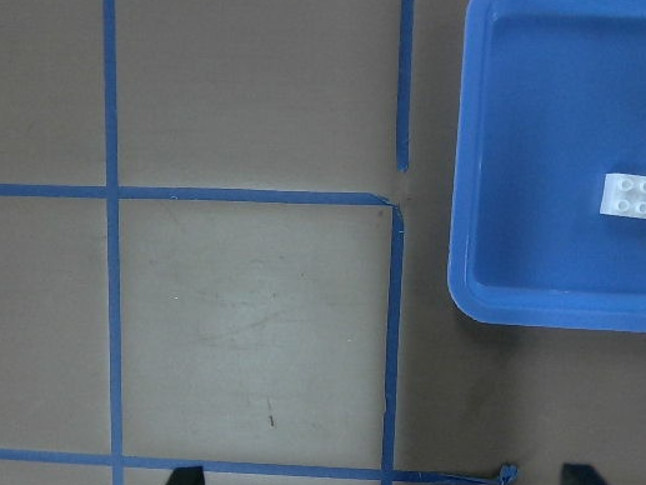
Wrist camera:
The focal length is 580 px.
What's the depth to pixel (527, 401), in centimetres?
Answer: About 48.3 cm
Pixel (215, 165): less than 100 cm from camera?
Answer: Yes
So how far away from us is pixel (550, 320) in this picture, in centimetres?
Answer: About 44.4 cm
